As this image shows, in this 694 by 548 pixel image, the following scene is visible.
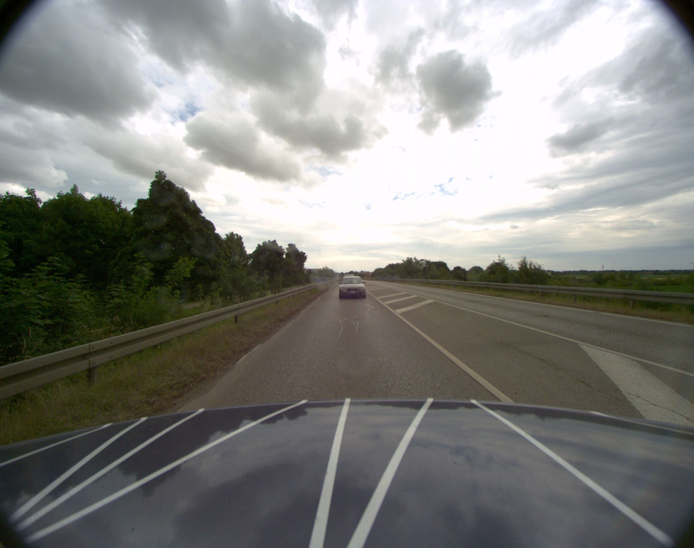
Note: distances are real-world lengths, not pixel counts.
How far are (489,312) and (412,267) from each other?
40.0 m

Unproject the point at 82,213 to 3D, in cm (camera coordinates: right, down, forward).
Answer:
(-1751, -412, 1604)

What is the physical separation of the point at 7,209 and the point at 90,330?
63.0ft

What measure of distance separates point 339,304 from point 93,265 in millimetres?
17468

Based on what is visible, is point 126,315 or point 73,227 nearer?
point 126,315

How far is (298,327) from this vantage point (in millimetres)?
7814

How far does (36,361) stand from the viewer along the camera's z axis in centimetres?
406

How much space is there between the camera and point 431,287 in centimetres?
2509

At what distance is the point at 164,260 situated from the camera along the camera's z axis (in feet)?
41.1

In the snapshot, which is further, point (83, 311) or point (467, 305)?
point (467, 305)

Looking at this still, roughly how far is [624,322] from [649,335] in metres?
1.64

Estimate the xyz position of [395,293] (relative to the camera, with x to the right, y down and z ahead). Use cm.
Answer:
(373, 136, 1934)

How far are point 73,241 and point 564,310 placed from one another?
89.0 feet

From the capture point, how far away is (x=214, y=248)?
14.1m

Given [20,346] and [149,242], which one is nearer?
[20,346]

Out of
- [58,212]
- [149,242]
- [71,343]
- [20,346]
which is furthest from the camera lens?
[58,212]

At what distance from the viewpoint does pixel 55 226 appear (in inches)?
604

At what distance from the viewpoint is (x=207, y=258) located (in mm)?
13726

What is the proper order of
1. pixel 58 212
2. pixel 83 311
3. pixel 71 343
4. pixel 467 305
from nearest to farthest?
1. pixel 71 343
2. pixel 83 311
3. pixel 467 305
4. pixel 58 212

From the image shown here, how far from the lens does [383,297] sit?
16512 millimetres

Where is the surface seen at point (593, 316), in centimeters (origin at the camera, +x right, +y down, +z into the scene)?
(818, 132, 814)

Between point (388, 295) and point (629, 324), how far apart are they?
40.4 feet

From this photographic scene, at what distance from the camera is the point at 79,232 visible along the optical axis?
1544cm
